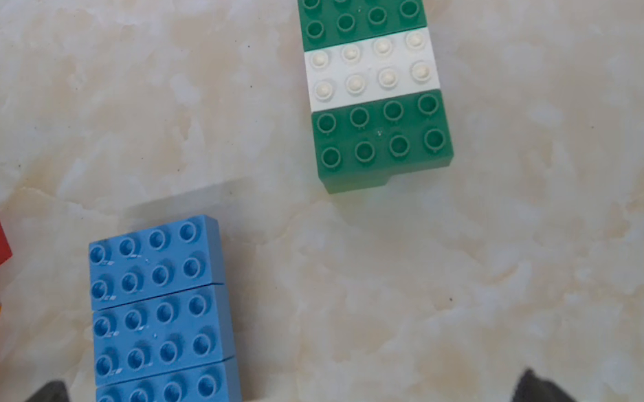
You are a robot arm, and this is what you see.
Prompt: the depth at the spot at (468, 85)?
(A) 534 millimeters (B) 263 millimeters
Response: (B) 263 millimeters

Prompt: What distance is the spot at (473, 53) from the camera at?
(A) 266 millimeters (B) 1047 millimeters (C) 134 millimeters (D) 528 millimeters
Response: (A) 266 millimeters

Prompt: From the camera, how far is the spot at (481, 50)?
(A) 266 millimeters (B) 521 millimeters
Response: (A) 266 millimeters

Prompt: how far is the spot at (182, 267) from the spot at (633, 69) in real life
(A) 98 millimeters (B) 158 millimeters (C) 413 millimeters (D) 255 millimeters
Response: (D) 255 millimeters

Prompt: what is distance of the spot at (182, 267) to the camera
(A) 486 millimeters (B) 223 millimeters (C) 151 millimeters (D) 329 millimeters
Response: (B) 223 millimeters

Prompt: What distance separates the spot at (144, 167) from the camera?
(A) 609 millimeters (B) 283 millimeters
Response: (B) 283 millimeters

Prompt: Length of the straight line joining the spot at (473, 53) and the spot at (468, 85), in mm?
Response: 19 millimeters

